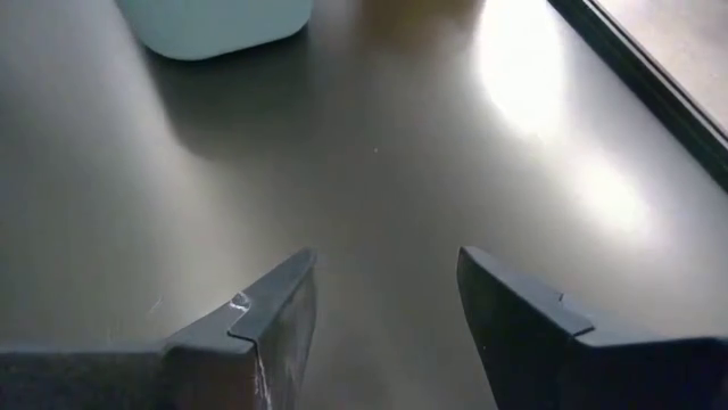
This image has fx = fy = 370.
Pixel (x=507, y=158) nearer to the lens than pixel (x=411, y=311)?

No

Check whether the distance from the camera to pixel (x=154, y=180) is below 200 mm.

No

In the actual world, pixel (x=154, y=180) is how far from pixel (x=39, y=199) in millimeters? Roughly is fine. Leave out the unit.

74

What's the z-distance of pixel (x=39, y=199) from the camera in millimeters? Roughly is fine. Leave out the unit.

254

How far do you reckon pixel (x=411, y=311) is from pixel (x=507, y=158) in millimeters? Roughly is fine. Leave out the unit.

165

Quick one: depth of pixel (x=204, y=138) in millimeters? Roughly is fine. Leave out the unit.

293

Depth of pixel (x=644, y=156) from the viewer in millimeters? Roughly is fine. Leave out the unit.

358

